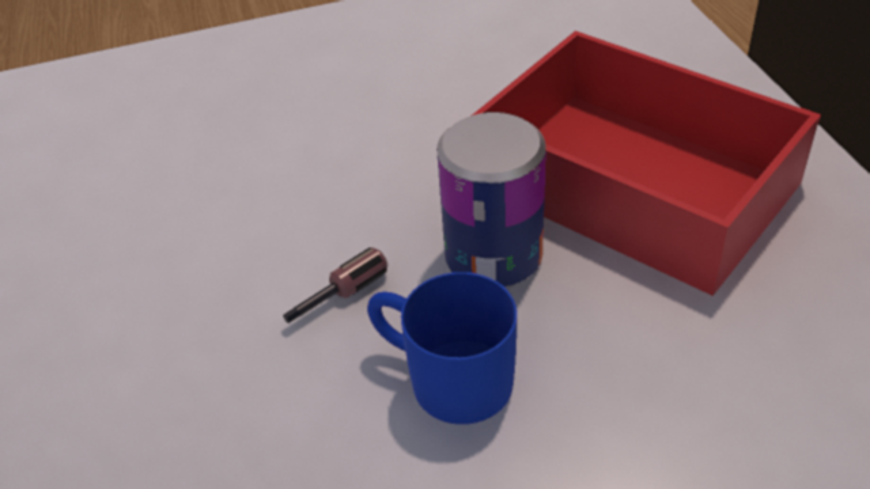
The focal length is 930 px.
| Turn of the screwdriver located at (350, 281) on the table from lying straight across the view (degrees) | 41° |
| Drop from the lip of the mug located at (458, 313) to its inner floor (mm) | 65 mm |
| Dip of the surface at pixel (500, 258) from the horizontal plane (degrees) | 90° |
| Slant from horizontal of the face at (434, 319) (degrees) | 88° |
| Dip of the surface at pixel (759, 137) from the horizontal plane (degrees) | 90° |
